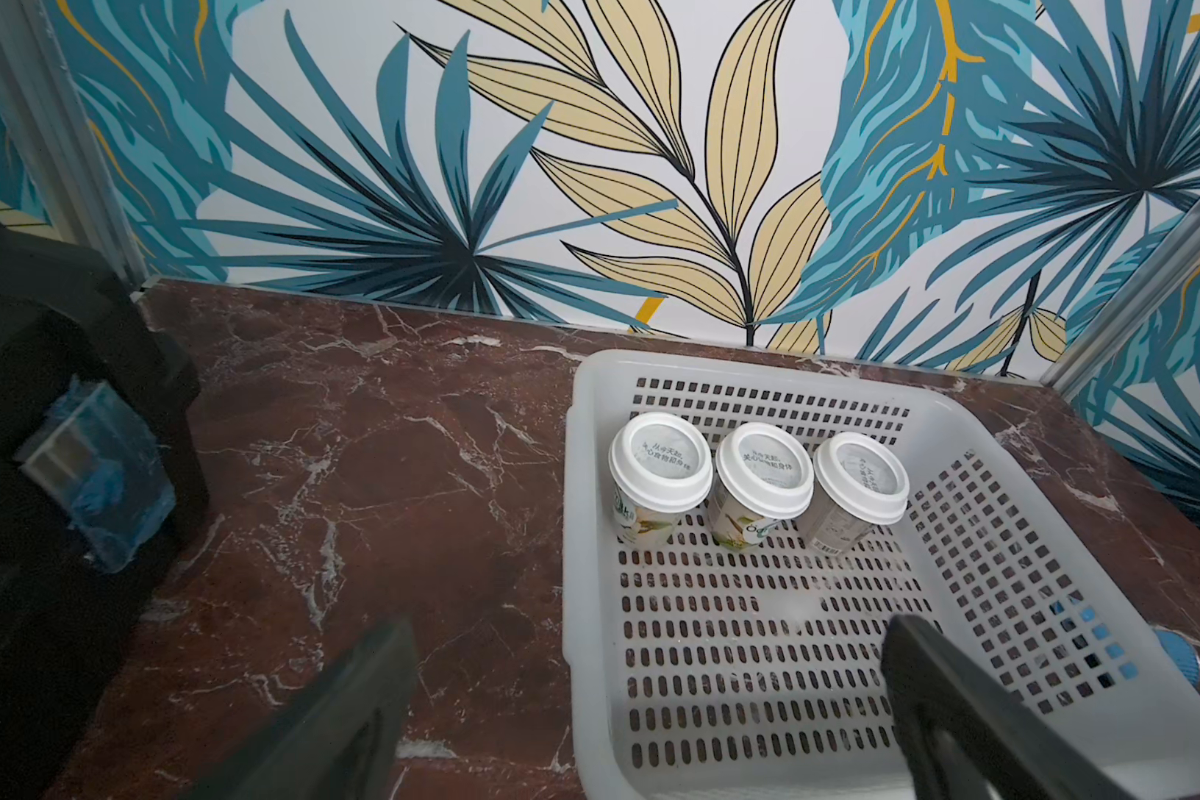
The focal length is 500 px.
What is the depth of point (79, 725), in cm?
23.1
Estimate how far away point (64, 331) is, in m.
0.200
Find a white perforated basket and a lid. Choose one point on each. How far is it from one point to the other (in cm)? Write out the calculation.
White perforated basket: pixel (729, 691), depth: about 31.0 cm
Lid: pixel (762, 461), depth: about 36.7 cm
Offset in the image plane: about 12.8 cm
Depth offset = 36.7 - 31.0 = 5.7 cm
Distance = sqrt(offset in the image plane^2 + depth offset^2) = sqrt(12.8^2 + 5.7^2) = 14.0 cm
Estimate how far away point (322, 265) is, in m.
0.507
